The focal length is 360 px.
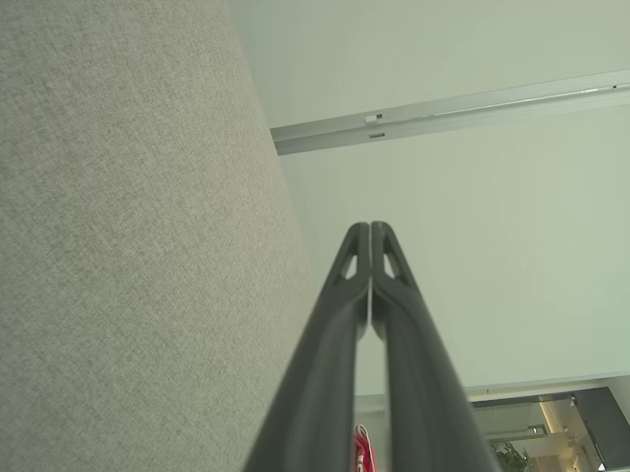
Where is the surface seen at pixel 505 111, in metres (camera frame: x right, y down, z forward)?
(0.397, -0.261, 0.683)

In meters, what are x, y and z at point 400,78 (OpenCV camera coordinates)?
(0.172, -0.317, 0.680)

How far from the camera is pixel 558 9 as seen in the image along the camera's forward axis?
22.06 inches

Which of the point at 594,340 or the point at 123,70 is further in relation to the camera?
the point at 594,340

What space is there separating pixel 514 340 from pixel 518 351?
0.057 meters

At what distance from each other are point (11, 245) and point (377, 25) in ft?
2.182

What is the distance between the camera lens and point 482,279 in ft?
3.162

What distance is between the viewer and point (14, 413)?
154 mm

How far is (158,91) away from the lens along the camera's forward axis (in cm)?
23.9

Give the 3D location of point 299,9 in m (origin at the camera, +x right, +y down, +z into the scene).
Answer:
(-0.030, -0.420, 0.638)

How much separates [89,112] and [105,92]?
1.8cm

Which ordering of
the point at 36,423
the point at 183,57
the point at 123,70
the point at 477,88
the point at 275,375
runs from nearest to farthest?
the point at 36,423
the point at 123,70
the point at 183,57
the point at 275,375
the point at 477,88

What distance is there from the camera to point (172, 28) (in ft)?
0.852

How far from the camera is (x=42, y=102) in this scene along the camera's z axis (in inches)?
6.52

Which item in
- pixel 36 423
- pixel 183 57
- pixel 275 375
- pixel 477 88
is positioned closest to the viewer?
pixel 36 423

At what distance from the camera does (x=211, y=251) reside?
0.924 feet

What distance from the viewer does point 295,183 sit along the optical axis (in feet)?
2.861

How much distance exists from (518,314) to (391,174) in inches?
24.11

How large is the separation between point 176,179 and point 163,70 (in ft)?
0.245

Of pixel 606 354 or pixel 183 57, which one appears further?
pixel 606 354

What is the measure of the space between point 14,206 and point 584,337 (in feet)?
4.454

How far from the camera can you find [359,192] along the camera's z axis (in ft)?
2.825
